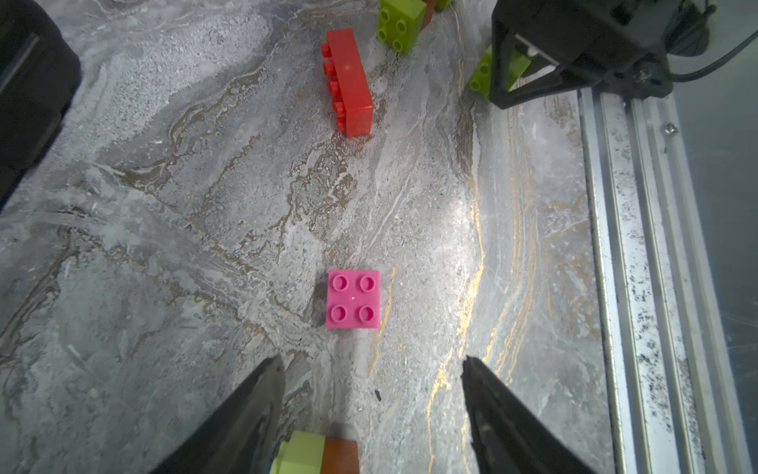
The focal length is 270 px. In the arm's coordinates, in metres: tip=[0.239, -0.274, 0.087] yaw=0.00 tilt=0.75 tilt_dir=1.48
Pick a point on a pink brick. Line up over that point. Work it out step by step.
Pink brick: pixel (354, 300)
Going straight down, the gripper lands at: (364, 344)
Offset right in the image: about -0.007 m
Offset up in the image: about 0.025 m
Image right, in the arm's axes = (cos(yaw), sin(yaw)) = (cos(0.00), sin(0.00)) = (1.000, 0.000)
Image up, in the arm's axes = (-sin(yaw), cos(yaw)) = (0.000, 1.000)
Move = offset right * image right + offset up * image up = -0.007 * (1.000, 0.000) + 0.025 * (0.000, 1.000) = (-0.007, 0.025) m
Goal = tip + move = (0.239, -0.274) + (-0.007, 0.025) = (0.232, -0.249) m
Distance to move = sqrt((-0.007)^2 + 0.025^2) = 0.026 m
Already lined up (within 0.02 m)? 0.026 >= 0.02, so no
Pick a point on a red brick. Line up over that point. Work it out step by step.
Red brick: pixel (350, 78)
Going straight down, the gripper lands at: (364, 344)
Offset right in the image: about -0.012 m
Offset up in the image: about 0.157 m
Image right, in the arm's axes = (cos(yaw), sin(yaw)) = (cos(0.00), sin(0.00)) = (1.000, 0.000)
Image up, in the arm's axes = (-sin(yaw), cos(yaw)) = (0.000, 1.000)
Move = offset right * image right + offset up * image up = -0.012 * (1.000, 0.000) + 0.157 * (0.000, 1.000) = (-0.012, 0.157) m
Goal = tip + move = (0.239, -0.274) + (-0.012, 0.157) = (0.227, -0.117) m
Distance to move = sqrt((-0.012)^2 + 0.157^2) = 0.157 m
Already lined up (within 0.02 m)? 0.157 >= 0.02, so no
